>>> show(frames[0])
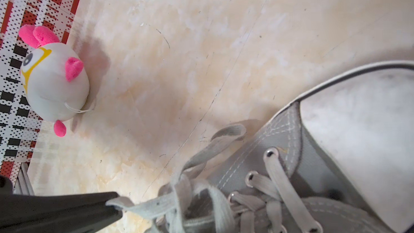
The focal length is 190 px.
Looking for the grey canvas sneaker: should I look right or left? Right
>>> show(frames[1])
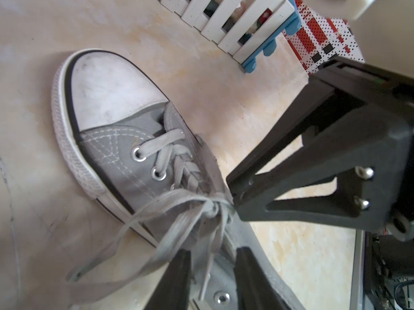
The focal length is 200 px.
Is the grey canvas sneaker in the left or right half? Left
